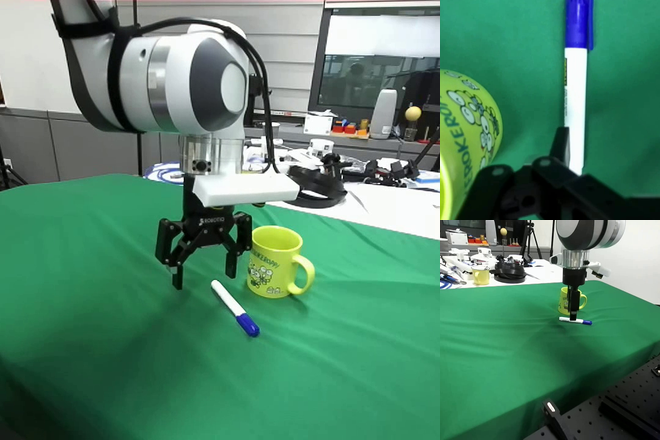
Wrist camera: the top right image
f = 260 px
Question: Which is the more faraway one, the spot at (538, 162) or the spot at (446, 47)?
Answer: spot at (446, 47)

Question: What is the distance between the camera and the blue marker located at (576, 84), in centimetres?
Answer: 18.2

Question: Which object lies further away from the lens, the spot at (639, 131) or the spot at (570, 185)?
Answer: spot at (639, 131)

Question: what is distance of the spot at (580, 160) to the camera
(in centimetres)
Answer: 19.8

